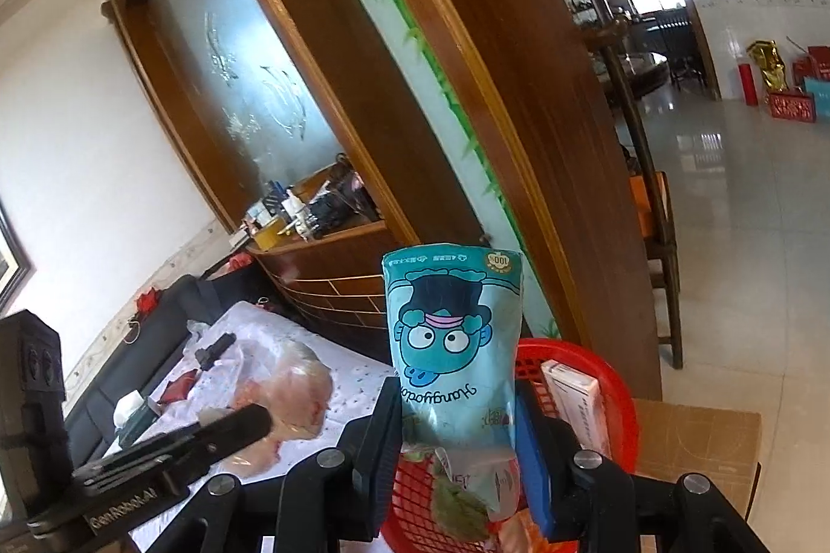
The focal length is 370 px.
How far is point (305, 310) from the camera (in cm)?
116.0
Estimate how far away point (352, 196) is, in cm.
68.3
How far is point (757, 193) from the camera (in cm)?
148.1
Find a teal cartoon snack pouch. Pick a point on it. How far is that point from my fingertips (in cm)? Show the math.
Where the fingertips would meet: pixel (457, 395), depth ≈ 12.9 cm
Teal cartoon snack pouch: pixel (453, 297), depth ≈ 11.4 cm
Ahead = object depth − fingertip depth = 11.4 − 12.9 = -1.5 cm
Right of the fingertips ≈ -0.1 cm
Down from the fingertips ≈ -3.5 cm
Straight-line distance = √(ahead² + right² + down²) = √((-1.5)² + (-0.1)² + (-3.5)²) = 3.8 cm
